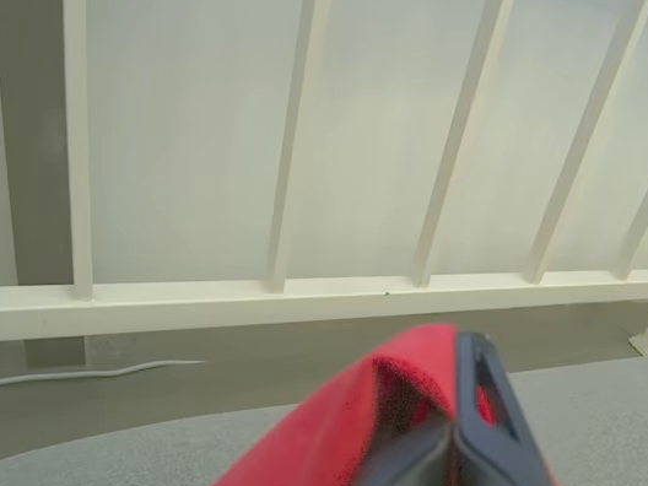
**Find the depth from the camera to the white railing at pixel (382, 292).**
28.8 inches

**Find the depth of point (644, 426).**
15.1 inches

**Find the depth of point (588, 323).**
41.1 inches

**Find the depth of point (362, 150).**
34.5 inches

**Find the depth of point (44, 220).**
32.0 inches

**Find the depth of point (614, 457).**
13.9 inches

